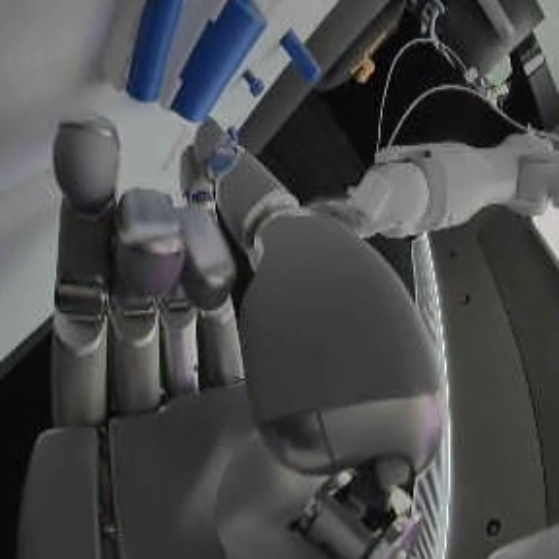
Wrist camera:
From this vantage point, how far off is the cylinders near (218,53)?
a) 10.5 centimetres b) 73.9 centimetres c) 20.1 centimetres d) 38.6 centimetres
a

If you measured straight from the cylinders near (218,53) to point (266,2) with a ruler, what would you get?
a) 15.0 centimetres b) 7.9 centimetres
b

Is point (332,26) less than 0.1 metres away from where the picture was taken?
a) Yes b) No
b

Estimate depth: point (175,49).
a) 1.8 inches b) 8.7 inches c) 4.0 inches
c

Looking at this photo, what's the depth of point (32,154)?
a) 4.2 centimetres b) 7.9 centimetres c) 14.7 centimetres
b

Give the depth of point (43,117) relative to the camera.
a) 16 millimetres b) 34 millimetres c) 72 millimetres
c

